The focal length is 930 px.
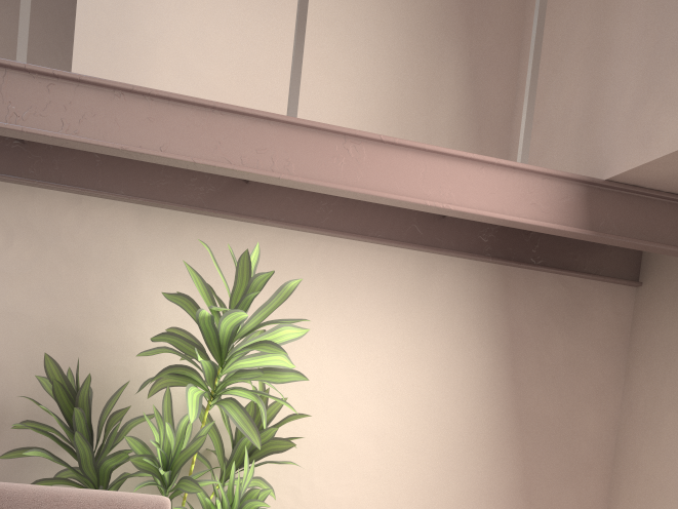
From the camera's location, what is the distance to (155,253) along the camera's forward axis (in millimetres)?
3858

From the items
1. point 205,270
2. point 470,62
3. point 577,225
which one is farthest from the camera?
point 470,62

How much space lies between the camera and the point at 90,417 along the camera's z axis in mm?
3350

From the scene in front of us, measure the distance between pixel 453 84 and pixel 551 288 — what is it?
992mm

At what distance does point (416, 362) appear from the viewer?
13.5 feet

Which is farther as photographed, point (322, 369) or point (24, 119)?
point (322, 369)

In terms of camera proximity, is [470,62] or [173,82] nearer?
[173,82]

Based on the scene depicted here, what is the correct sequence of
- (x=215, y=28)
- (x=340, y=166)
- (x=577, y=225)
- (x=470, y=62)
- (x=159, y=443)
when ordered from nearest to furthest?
1. (x=159, y=443)
2. (x=340, y=166)
3. (x=577, y=225)
4. (x=215, y=28)
5. (x=470, y=62)

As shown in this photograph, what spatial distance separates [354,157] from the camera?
3.41 metres

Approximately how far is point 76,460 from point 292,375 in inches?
34.6

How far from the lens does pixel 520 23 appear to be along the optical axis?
15.1 ft

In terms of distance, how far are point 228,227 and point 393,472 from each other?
4.12ft

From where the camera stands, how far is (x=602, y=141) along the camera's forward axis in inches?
147

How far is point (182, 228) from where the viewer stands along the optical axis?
3.91 metres

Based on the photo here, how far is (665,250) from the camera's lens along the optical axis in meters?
3.74

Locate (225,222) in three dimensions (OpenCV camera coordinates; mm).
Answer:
(-466, -124, 3965)

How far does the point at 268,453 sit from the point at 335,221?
107cm

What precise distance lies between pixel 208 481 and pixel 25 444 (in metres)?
0.92

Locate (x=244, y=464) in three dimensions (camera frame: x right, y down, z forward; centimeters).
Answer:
(-34, 73, 328)

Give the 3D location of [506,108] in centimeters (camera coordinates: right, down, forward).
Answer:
(75, -62, 453)

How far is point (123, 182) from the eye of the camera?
12.6ft

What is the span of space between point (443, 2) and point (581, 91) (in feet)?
2.78

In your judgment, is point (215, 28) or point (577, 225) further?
point (215, 28)
